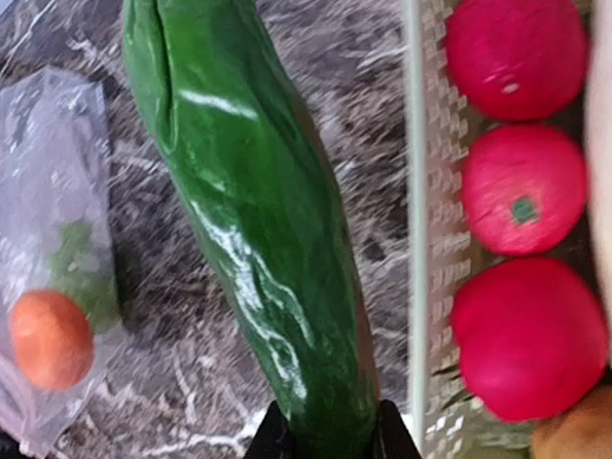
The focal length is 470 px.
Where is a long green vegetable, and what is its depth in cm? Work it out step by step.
Location: (229, 122)
Endpoints: (192, 223), (329, 167)
Span in the image = sqrt((329 - 192)^2 + (223 - 167)^2) = 148 px
Physical span: about 2.3 cm
Depth = focal length * physical span / span in the image = 470 * 2.3 / 148 = 7.3 cm
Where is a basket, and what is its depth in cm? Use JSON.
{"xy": [475, 455], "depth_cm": 23.5}
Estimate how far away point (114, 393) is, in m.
0.419
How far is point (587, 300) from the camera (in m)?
0.179
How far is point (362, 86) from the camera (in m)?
0.304
